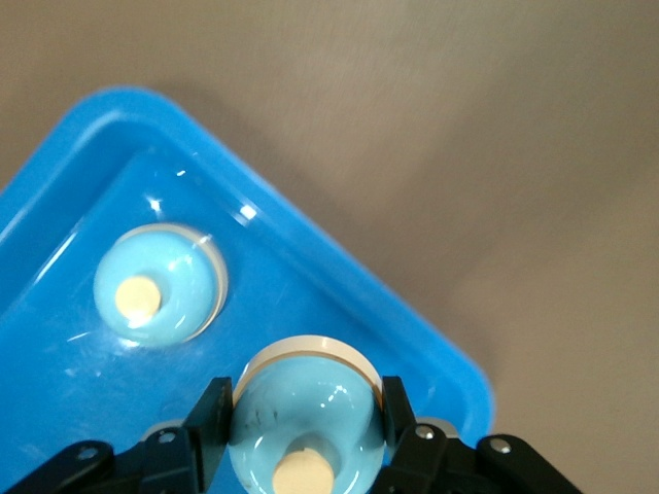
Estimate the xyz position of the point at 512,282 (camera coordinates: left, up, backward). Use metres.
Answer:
(-0.106, -0.020, -0.234)

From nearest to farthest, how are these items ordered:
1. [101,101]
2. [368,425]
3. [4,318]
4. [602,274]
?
1. [368,425]
2. [101,101]
3. [4,318]
4. [602,274]

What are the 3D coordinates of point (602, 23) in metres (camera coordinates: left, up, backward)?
(-0.149, 0.124, -0.217)

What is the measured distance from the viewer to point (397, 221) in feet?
0.740

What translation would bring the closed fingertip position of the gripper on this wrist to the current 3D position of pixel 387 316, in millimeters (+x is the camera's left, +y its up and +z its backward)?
(-39, 26, -35)

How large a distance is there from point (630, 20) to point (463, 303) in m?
0.181

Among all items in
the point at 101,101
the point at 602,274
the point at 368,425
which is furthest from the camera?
the point at 602,274

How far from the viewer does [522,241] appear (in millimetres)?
231

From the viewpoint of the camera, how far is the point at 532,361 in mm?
241

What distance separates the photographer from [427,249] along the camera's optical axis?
0.229m

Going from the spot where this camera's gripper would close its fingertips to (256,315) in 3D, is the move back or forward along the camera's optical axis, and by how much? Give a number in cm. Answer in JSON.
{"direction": "forward", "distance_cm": 6.2}

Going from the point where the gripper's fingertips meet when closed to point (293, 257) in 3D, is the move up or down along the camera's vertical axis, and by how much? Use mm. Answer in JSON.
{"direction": "up", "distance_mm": 55}

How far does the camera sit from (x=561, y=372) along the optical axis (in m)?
0.243

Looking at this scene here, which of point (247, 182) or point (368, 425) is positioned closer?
point (368, 425)

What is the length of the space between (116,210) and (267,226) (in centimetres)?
8.8

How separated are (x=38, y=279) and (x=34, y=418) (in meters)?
0.081

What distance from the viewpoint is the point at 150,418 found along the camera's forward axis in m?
0.229

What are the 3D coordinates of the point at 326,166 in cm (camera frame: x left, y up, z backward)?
(0.3, 4.5, -22.0)

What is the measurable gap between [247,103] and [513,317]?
0.642 feet

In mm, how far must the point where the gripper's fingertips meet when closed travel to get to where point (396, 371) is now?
87

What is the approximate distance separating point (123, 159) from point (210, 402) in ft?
0.457

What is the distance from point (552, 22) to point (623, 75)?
0.051 meters

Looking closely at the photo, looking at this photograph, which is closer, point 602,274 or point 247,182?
point 247,182

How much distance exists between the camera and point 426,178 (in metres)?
0.223

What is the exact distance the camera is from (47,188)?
184mm

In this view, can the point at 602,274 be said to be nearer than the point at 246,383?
No

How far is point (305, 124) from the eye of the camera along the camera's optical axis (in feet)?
0.709
